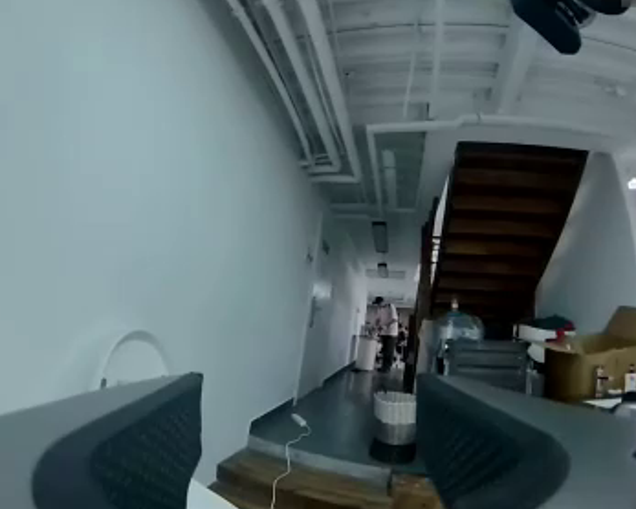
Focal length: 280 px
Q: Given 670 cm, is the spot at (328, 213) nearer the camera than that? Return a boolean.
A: true
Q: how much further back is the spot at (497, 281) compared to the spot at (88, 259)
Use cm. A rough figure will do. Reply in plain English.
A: About 215 cm.
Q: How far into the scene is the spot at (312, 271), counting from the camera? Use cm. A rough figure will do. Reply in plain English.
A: I'd estimate 275 cm.
